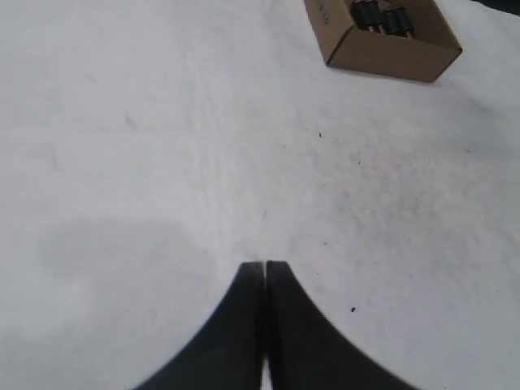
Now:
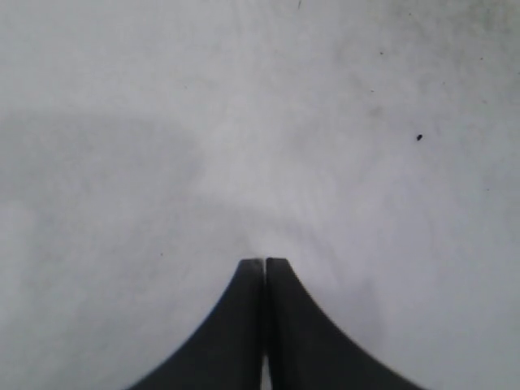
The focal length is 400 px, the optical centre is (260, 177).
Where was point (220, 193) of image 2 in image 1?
hidden
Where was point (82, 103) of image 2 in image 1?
[112, 297]
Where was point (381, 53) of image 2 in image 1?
[321, 239]
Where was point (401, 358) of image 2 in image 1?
out of view
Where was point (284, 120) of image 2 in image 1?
hidden
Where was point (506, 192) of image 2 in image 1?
[422, 345]
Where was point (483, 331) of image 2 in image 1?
out of view
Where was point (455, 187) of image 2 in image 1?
[377, 343]
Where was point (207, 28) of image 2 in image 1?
[196, 235]
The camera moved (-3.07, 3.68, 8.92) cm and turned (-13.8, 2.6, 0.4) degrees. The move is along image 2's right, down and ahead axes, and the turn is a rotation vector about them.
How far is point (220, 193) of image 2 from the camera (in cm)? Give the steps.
In image 1: hidden, so can't triangulate
Depth by eye ~ 14.5 cm
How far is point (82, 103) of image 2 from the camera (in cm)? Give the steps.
In image 1: (112, 297)
Lens distortion: small
Corrected for the turn = (112, 297) rotated by (13.8, -2.6, -0.4) degrees = (98, 199)
Disparity in y = 199 - 103 = 96 px
Pixels from centre = 199 - 177 = 22 px
Depth = (focal length * move down - pixels from centre * move ahead) / disparity = (400 * 3.68 - 22 * 8.92) / 96 = (1472 - 196.24) / 96 = 1275.76 / 96 = 13.3 cm
